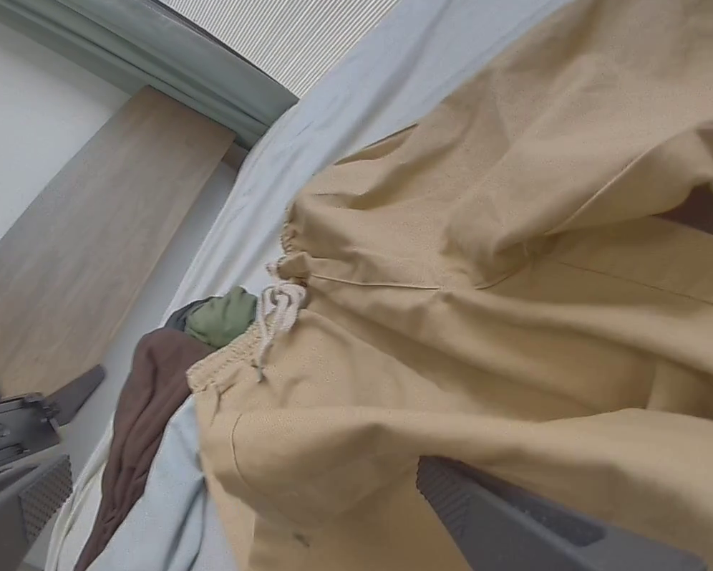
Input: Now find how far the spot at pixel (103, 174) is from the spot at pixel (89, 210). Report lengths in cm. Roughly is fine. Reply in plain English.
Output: The spot at pixel (103, 174) lies at a distance from the spot at pixel (89, 210) of about 14 cm.
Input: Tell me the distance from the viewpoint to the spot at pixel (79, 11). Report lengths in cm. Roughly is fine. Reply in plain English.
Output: The distance between the lens and the spot at pixel (79, 11) is 80 cm.
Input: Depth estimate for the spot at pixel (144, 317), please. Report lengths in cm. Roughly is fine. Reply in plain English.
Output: Along the camera's viewing axis, the spot at pixel (144, 317) is 86 cm out.
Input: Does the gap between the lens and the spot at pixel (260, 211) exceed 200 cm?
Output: No.
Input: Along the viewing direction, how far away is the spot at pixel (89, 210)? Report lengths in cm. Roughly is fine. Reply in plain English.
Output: The z-distance from the camera to the spot at pixel (89, 210) is 83 cm.
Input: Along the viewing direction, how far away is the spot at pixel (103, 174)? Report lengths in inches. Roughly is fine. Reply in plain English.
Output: From the lens, the spot at pixel (103, 174) is about 35 in away.
